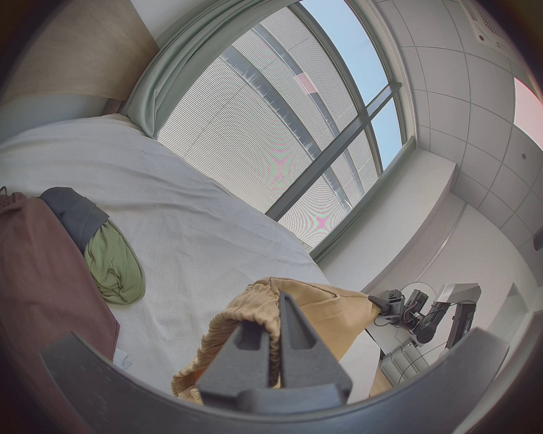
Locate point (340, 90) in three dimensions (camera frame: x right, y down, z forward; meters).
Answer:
(0.716, -1.307, 1.119)

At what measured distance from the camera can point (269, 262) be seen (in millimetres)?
676

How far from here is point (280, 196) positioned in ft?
5.184

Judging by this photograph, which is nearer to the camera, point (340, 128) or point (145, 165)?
point (145, 165)

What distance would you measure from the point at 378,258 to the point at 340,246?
1.865ft

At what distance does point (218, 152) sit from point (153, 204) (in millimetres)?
838

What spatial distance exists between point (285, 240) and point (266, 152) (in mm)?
780

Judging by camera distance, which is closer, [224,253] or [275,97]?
[224,253]

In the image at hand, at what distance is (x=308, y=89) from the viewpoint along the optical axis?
40.18 inches

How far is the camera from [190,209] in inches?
20.39

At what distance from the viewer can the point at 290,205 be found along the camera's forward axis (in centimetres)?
153.2

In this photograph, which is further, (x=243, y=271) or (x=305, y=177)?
(x=305, y=177)

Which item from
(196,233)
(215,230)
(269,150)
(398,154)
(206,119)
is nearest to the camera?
(196,233)

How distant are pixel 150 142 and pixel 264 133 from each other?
85.2 cm

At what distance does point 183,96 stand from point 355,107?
67.99 inches

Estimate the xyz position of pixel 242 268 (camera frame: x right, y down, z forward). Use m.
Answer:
(-0.099, 0.178, 0.486)

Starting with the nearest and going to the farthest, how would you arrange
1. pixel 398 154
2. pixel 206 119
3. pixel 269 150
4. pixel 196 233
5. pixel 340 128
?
pixel 196 233 → pixel 206 119 → pixel 269 150 → pixel 340 128 → pixel 398 154

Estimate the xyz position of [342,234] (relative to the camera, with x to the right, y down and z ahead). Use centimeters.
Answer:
(105.2, 25.0, 200.8)

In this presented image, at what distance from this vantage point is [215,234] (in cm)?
53.1

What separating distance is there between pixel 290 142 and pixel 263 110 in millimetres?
385

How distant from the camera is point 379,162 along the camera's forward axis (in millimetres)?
1760

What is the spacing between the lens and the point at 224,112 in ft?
2.955

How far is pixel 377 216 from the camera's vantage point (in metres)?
1.823
